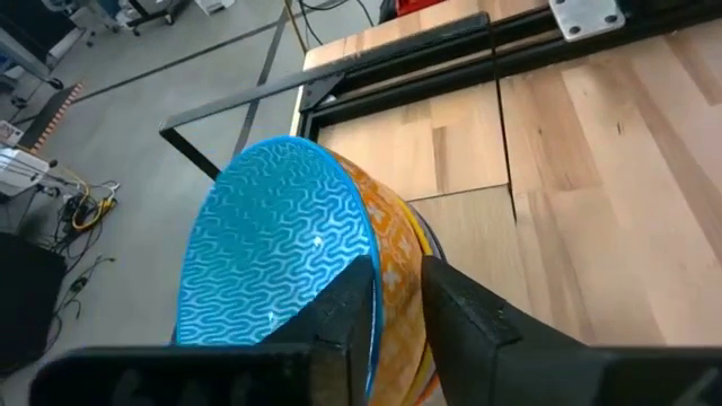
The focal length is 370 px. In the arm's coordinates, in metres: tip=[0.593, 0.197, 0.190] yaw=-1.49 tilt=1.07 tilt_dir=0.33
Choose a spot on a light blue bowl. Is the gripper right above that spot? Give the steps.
Light blue bowl: at (282, 231)
Going straight down, the gripper lands at: (398, 270)
Gap right in the image ≈ -0.063 m
Gap up in the image ≈ 0.045 m
Image right, in the arm's axes = (cos(yaw), sin(yaw)) = (cos(-1.49), sin(-1.49)) = (0.081, -0.997)
Image up, in the arm's axes = (-sin(yaw), cos(yaw)) = (0.997, 0.081)
Move = gap right · image right + gap up · image up = -0.063 · (0.081, -0.997) + 0.045 · (0.997, 0.081) = (0.040, 0.066) m
New position = tip + move = (0.593, 0.197) + (0.040, 0.066) = (0.633, 0.263) m
Distance to move = √(0.040² + 0.066²) = 0.077 m
Lined up (within 0.02 m)? 0.077 ≥ 0.02, so no
